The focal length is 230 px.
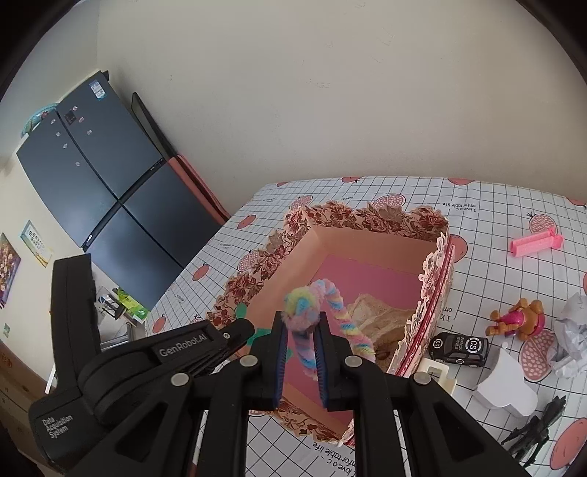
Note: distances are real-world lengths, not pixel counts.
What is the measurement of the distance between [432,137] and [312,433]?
56.0cm

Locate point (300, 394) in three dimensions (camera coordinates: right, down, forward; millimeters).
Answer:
(4, 177, 256)

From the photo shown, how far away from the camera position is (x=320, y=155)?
0.665m

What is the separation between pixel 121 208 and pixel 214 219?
71.2 cm

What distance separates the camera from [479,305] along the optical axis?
0.211 meters

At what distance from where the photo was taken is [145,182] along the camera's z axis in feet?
3.770

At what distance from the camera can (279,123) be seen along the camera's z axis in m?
0.647

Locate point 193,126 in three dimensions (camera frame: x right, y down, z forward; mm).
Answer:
(-559, -707, 962)

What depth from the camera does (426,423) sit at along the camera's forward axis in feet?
0.137

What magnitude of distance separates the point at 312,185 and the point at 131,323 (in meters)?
1.912

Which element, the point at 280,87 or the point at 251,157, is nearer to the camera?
the point at 280,87

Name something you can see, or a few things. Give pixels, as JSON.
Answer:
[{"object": "tabletop", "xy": [495, 209]}, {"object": "crumpled beige paper", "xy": [378, 311]}]

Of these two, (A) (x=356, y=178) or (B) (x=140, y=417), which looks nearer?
(B) (x=140, y=417)

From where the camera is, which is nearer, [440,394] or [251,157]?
[440,394]

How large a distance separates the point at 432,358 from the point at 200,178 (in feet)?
5.517

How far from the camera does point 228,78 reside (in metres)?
0.577

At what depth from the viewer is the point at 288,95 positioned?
535 millimetres

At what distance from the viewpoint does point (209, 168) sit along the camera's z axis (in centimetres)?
125.4
